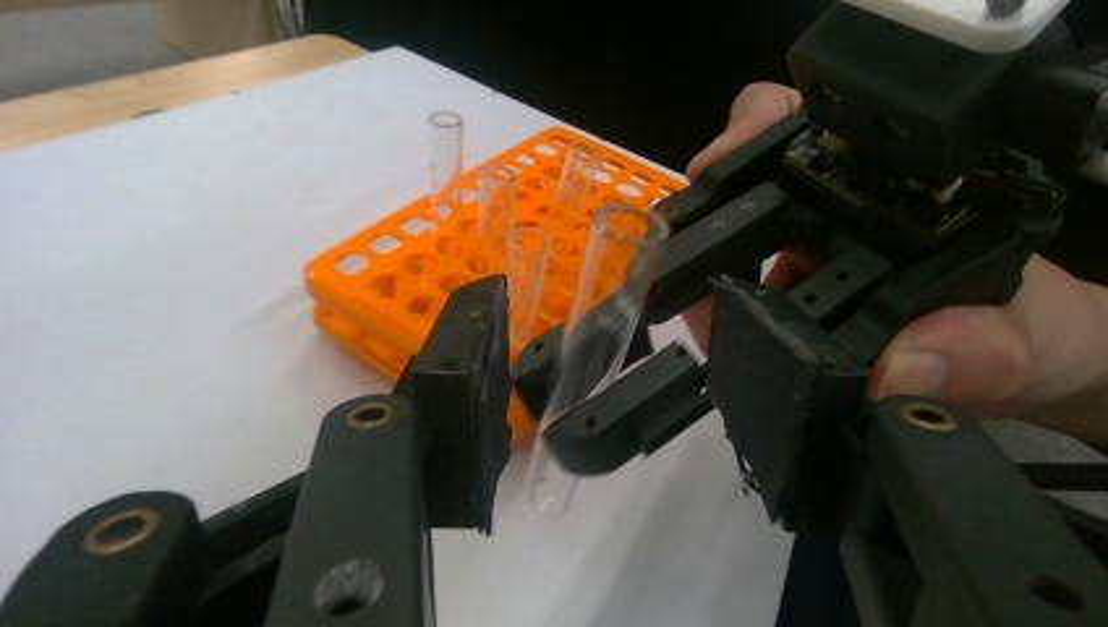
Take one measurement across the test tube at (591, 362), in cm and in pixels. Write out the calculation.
Real size ≈ 1.4 cm
Opposite edges: (560, 352), (617, 371)
Apparent size = √((617 − 560)² + (371 − 352)²) = 60 px
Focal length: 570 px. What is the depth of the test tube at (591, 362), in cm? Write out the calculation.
Distance = focal length × real size / apparent size = 570 × 1.4 / 60 = 13.3 cm
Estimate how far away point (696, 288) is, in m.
0.158
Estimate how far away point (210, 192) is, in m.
0.360
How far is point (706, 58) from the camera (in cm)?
94.7
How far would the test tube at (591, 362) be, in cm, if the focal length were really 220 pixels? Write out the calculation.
Distance = focal length × real size / apparent size = 220 × 1.4 / 60 = 5.1 cm
